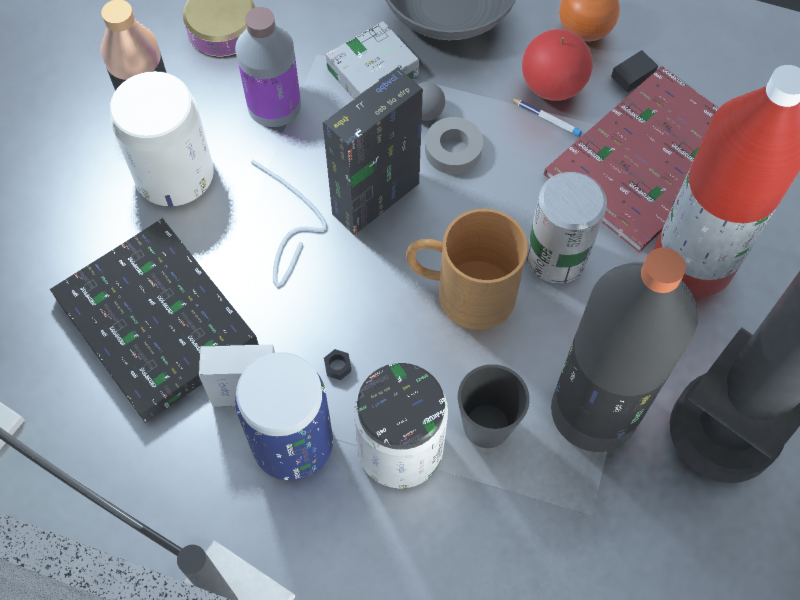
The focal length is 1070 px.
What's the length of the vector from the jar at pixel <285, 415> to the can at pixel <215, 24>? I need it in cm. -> 54.1
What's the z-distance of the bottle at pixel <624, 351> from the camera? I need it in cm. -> 84.4
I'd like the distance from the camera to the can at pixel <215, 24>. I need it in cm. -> 124.1
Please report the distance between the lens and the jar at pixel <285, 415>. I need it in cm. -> 91.7
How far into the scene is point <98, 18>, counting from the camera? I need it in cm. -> 128.8
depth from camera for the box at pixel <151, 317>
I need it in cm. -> 108.7
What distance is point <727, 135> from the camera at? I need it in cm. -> 92.0
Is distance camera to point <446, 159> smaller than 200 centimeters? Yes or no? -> Yes.
